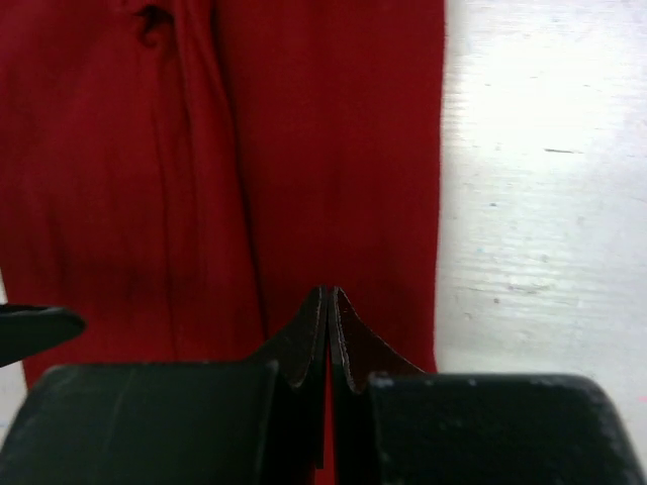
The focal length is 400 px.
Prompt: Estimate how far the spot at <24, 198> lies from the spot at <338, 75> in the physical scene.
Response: 17.6 cm

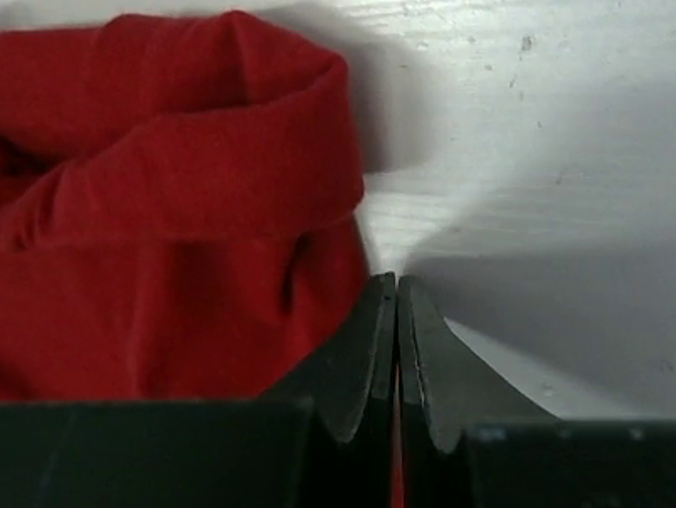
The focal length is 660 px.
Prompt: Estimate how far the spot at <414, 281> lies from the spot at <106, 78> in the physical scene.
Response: 8.9 cm

